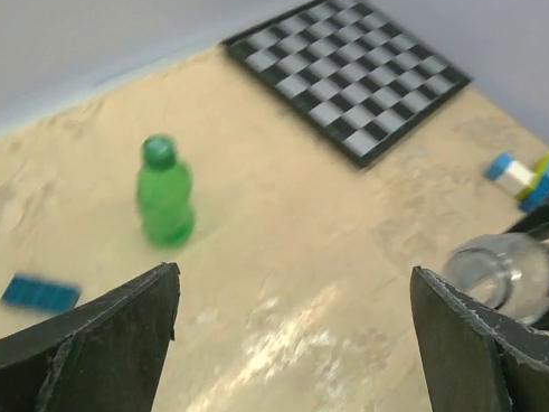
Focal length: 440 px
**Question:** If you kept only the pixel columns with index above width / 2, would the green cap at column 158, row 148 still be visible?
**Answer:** No

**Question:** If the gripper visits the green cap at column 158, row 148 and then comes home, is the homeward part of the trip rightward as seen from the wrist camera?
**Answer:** Yes

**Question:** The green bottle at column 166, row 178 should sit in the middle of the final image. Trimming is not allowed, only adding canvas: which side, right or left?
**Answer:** Left

